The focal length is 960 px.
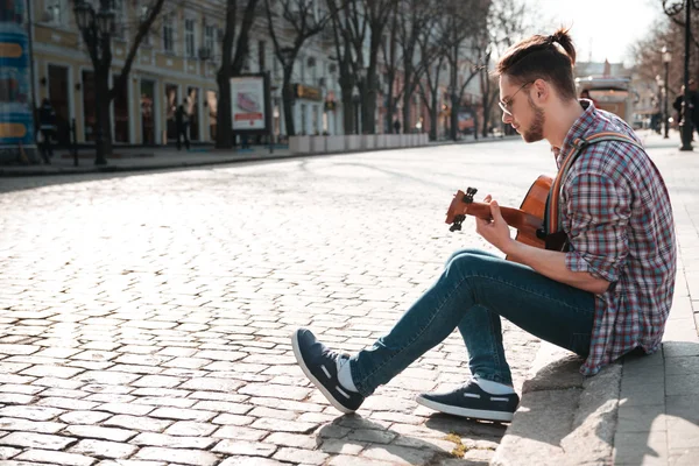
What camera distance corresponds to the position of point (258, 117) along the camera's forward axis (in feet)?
109

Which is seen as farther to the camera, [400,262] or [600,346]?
[400,262]

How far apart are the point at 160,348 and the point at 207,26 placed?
43.2 metres

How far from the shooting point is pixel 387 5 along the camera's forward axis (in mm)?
41125

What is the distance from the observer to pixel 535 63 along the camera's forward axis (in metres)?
3.33

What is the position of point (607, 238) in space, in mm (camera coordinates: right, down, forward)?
(852, 17, 3180)

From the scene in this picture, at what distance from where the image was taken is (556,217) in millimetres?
3404

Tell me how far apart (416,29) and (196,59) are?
11.5 m

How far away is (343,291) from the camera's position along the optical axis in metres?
6.42

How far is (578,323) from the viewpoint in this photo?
11.2 feet

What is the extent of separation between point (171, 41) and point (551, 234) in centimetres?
4083

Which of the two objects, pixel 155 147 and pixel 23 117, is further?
pixel 155 147

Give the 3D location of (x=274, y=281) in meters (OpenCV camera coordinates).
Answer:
(-0.53, 0.34, 6.82)

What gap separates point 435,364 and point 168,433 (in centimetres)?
152

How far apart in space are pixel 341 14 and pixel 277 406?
2295 inches

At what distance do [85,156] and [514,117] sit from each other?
2616cm

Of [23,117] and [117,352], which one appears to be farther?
[23,117]

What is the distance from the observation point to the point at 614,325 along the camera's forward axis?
338 centimetres

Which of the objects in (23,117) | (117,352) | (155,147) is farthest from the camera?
(155,147)

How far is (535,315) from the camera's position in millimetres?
3432

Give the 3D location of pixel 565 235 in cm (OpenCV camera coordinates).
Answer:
(76, 1, 338)

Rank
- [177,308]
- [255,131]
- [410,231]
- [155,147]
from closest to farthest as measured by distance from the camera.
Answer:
[177,308], [410,231], [255,131], [155,147]

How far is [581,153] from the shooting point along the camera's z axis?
10.6 ft
